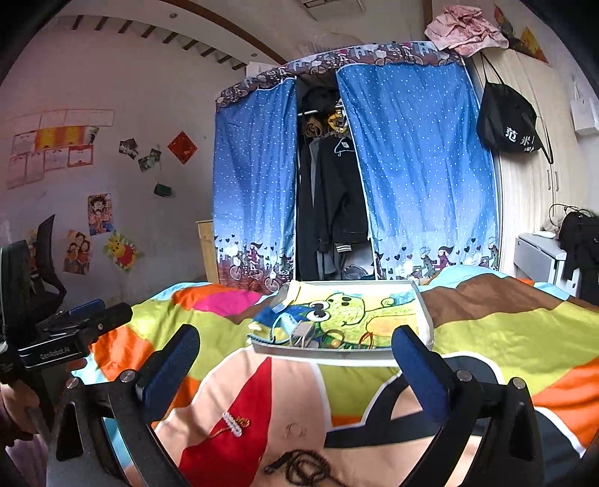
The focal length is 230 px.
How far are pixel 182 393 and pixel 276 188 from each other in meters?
1.065

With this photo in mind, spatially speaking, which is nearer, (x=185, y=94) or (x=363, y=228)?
(x=363, y=228)

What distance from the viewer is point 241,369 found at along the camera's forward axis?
0.424 meters

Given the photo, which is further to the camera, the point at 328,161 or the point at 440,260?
the point at 328,161

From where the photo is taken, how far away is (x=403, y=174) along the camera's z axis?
93.1cm

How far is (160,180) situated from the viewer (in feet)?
6.806

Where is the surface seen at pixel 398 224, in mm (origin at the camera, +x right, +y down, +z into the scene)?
(483, -167, 990)

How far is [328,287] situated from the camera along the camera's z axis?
24.17 inches

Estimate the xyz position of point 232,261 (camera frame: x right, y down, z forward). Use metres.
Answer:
(-0.416, 0.005, 1.495)

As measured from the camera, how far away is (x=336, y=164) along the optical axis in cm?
110.4

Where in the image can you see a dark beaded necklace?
[305, 470]

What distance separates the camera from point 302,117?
1.089 meters

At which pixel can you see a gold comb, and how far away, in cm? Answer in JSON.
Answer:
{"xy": [234, 423], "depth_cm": 33.1}

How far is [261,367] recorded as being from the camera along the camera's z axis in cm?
42.6

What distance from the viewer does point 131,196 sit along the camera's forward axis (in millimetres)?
1803

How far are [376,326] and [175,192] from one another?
8.341 feet

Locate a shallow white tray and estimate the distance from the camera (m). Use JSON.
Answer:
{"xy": [425, 318], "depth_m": 0.408}

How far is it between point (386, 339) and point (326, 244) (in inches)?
32.82

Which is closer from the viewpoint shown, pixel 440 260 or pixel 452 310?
pixel 452 310

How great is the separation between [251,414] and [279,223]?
39.88 inches
